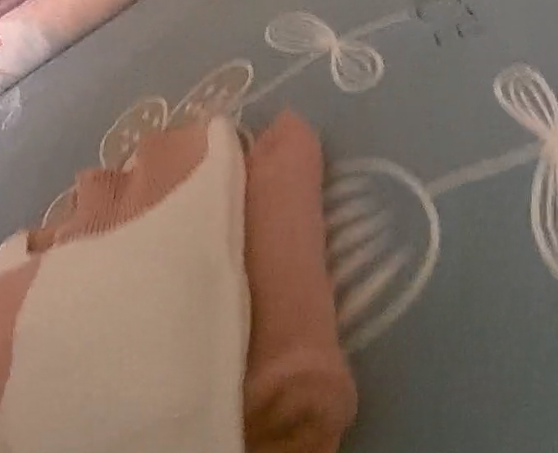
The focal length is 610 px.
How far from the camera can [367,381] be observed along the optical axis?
20.3cm

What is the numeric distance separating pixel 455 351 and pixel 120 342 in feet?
0.451

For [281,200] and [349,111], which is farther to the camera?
[349,111]

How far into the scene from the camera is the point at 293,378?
19.3cm

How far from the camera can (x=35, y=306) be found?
0.986 feet

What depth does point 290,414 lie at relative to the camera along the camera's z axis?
0.615 feet

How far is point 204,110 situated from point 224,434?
0.259m

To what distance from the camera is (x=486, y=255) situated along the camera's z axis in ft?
0.697

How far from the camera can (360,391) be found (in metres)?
0.201

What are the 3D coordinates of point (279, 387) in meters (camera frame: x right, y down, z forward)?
(0.000, 0.052, 0.194)

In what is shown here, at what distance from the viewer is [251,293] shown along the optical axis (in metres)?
0.232

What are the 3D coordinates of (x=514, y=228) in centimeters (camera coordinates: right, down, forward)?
(8.7, -0.2, 21.4)

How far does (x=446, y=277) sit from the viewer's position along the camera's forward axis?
0.215 meters

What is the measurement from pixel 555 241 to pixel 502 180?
0.126 feet

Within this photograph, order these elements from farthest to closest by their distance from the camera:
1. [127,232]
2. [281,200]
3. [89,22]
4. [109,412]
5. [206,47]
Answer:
[89,22] > [206,47] > [127,232] > [281,200] > [109,412]

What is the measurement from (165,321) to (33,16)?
60.4cm

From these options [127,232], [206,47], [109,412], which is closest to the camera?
[109,412]

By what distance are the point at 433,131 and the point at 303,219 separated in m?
0.076

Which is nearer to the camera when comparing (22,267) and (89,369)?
(89,369)

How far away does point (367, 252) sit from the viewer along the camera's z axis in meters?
0.242

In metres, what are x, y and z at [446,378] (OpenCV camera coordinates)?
(0.055, 0.047, 0.189)

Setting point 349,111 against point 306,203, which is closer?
point 306,203

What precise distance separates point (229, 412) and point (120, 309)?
90 millimetres
